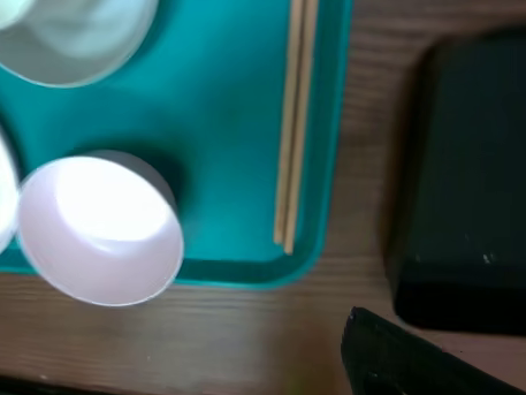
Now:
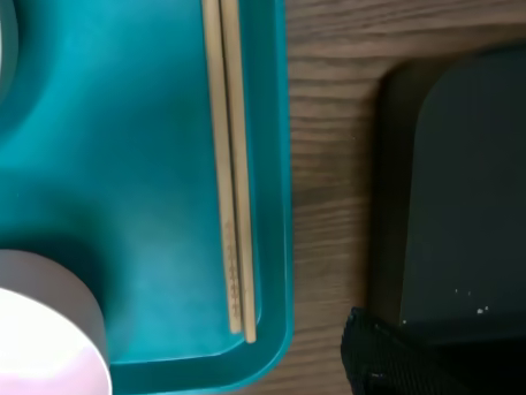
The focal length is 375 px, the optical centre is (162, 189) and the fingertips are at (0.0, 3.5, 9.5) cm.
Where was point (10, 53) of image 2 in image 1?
[152, 7]
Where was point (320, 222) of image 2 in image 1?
[359, 163]
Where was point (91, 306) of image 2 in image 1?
[174, 199]
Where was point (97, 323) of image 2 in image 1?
[177, 210]
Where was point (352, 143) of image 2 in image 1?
[394, 102]
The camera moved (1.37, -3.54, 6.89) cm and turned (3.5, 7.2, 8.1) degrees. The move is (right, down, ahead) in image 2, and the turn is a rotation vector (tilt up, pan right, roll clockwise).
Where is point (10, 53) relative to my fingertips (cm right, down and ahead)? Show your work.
Match in image 1: (152, 7)
Lens distortion: small
Corrected for the turn = (152, 7) rotated by (-3.5, -7.2, -8.1) degrees = (82, 38)
Disparity in x = 82 − 10 = 72 px
Pixels from centre = 82 − 162 = -80 px
Depth = (focal length × move right − pixels from centre × move ahead) ÷ disparity = (375 × 1.37 − (-80) × 6.89) ÷ 72 = (513.75 − (-551.2)) ÷ 72 = 1064.95 ÷ 72 = 14.8 cm
Right of the camera = (x − centre x) × depth ÷ focal length = (10 − 162) × 14.8 ÷ 375 = -6.0 cm
Down from the camera = (y − centre y) × depth ÷ focal length = (53 − 189) × 14.8 ÷ 375 = -5.4 cm
Offset = (right, down, depth) − fingertips = (-6.0, -5.4, 14.8) − (0.0, 3.5, 9.5) = (-6.0, -8.9, 5.3) cm
If I closed now, would that point be between the fingertips? no
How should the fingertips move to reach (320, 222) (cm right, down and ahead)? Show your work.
Match in image 1: (359, 163)
Lens distortion: small
Corrected for the turn = (359, 163) rotated by (-3.5, -7.2, -8.1) degrees = (298, 164)
Disparity in y = 164 − 222 = -58 px
Pixels from centre = 164 − 189 = -25 px
Depth = (focal length × move down − pixels from centre × move ahead) ÷ disparity = (375 × (-3.54) − (-25) × 6.89) ÷ (-58) = (-1327.5 − (-172.25)) ÷ (-58) = -1155.25 ÷ (-58) = 19.9 cm
Right of the camera = (x − centre x) × depth ÷ focal length = (320 − 162) × 19.9 ÷ 375 = 8.4 cm
Down from the camera = (y − centre y) × depth ÷ focal length = (222 − 189) × 19.9 ÷ 375 = 1.8 cm
Offset = (right, down, depth) − fingertips = (8.4, 1.8, 19.9) − (0.0, 3.5, 9.5) = (8.4, -1.7, 10.4) cm
If I closed now, would that point be between the fingertips? no
